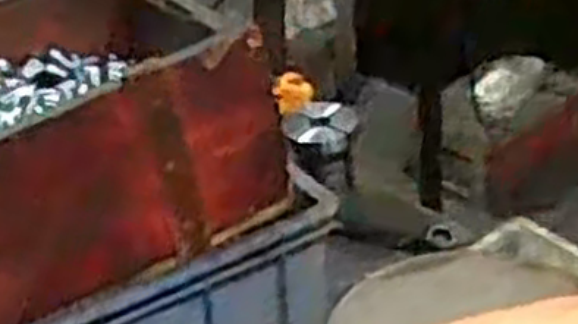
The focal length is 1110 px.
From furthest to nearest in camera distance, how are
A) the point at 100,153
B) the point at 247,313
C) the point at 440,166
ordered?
1. the point at 440,166
2. the point at 247,313
3. the point at 100,153

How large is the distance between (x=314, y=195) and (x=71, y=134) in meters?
0.22

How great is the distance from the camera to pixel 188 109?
74.1 centimetres

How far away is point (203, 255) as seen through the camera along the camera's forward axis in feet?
2.60

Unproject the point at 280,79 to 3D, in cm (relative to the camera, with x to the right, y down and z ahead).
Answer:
(-0.9, -8.6, 116.7)

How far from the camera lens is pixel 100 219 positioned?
0.75m

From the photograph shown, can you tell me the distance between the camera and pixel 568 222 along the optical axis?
8.631 ft

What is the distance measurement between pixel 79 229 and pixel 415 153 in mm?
1649

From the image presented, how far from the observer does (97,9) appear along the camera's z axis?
0.94 meters

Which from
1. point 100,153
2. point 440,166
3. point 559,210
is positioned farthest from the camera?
point 559,210

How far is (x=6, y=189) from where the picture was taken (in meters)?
0.70

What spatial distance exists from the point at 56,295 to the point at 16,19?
0.907 ft

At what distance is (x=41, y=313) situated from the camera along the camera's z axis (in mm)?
746

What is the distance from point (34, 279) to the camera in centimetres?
73.6

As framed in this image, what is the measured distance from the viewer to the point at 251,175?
80.0 cm

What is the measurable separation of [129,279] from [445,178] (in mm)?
1687

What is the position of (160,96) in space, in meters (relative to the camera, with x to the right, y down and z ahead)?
(-0.085, -0.043, 0.726)

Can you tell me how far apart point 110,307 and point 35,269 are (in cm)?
5.8

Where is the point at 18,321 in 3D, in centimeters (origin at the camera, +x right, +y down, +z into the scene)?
(-18.1, 10.7, 72.9)

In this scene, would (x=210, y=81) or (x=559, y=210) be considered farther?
(x=559, y=210)

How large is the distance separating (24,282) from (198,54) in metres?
0.19

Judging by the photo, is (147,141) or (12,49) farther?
(12,49)

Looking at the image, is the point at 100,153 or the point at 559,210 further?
the point at 559,210
